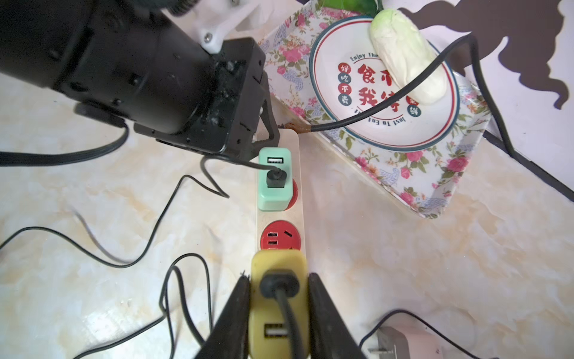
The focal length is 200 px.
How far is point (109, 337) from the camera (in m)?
0.176
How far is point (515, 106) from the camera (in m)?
0.275
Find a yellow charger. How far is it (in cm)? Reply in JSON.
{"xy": [264, 310], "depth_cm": 7.9}
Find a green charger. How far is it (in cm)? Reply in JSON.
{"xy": [273, 202], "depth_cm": 15.8}
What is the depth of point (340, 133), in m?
0.259
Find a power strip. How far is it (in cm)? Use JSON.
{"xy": [298, 211], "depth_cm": 19.4}
